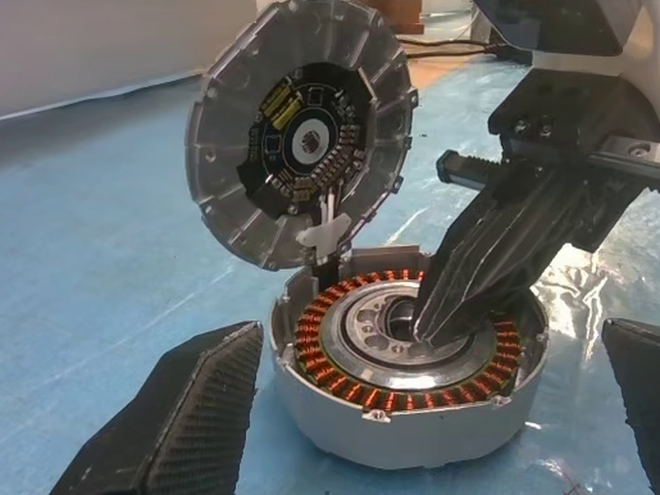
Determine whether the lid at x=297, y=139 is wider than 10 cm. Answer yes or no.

No

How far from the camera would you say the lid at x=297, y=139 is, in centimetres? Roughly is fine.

15 cm

